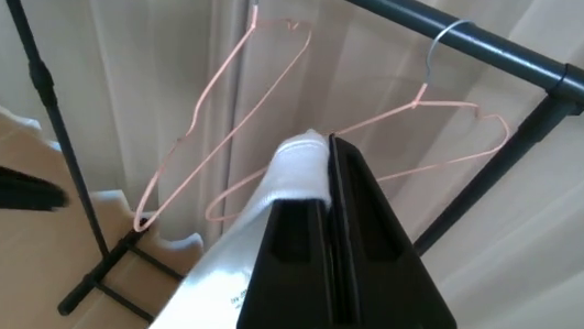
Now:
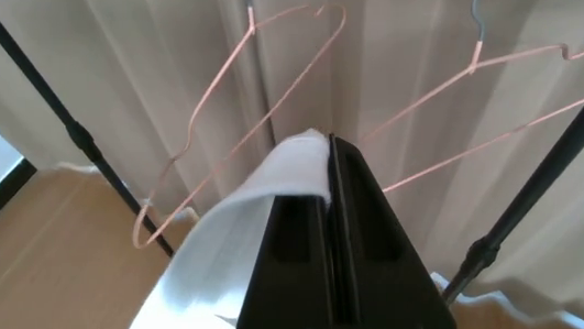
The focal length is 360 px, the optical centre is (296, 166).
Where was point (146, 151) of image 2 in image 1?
[98, 116]
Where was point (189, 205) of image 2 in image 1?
[126, 183]
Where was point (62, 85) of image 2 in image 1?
[29, 25]
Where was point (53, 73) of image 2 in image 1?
[23, 10]
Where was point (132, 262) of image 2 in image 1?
[46, 227]
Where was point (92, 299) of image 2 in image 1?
out of view
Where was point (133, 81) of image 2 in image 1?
[108, 43]
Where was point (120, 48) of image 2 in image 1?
[105, 8]
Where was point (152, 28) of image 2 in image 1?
out of view
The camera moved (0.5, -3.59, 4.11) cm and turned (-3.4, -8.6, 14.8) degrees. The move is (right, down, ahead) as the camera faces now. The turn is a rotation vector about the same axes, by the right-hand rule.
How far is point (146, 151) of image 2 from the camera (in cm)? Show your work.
In image 1: (98, 116)
Lens distortion: small
Corrected for the turn = (98, 116) rotated by (3.4, 8.6, -14.8) degrees = (154, 141)
Disparity in y = 141 - 151 = -10 px
Pixels from centre = 141 - 166 = -25 px
Depth = (focal length * move down - pixels from centre * move ahead) / disparity = (360 * (-3.59) - (-25) * 4.11) / (-10) = (-1292.4 - (-102.75)) / (-10) = -1189.65 / (-10) = 119.0 cm
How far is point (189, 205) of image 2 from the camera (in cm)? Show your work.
In image 1: (126, 183)
Lens distortion: small
Corrected for the turn = (126, 183) rotated by (3.4, 8.6, -14.8) degrees = (195, 195)
Disparity in y = 195 - 205 = -10 px
Pixels from centre = 195 - 166 = 29 px
Depth = (focal length * move down - pixels from centre * move ahead) / disparity = (360 * (-3.59) - 29 * 4.11) / (-10) = (-1292.4 - 119.19) / (-10) = -1411.59 / (-10) = 141.2 cm
